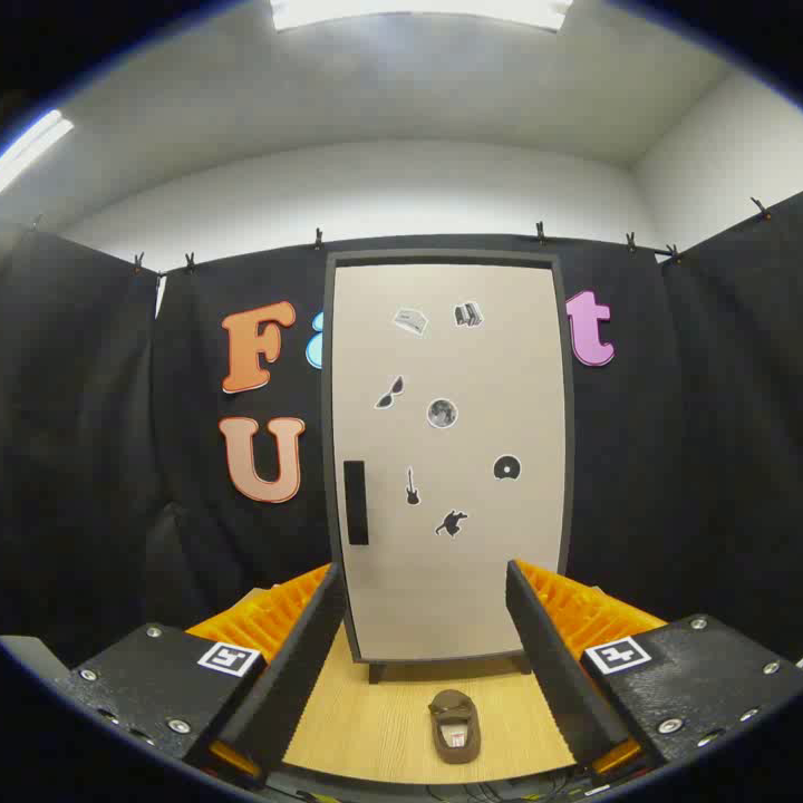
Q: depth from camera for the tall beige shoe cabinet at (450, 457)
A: 510 mm
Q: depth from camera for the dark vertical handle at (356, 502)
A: 500 mm
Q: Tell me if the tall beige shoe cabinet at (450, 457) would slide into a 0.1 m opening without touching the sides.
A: No
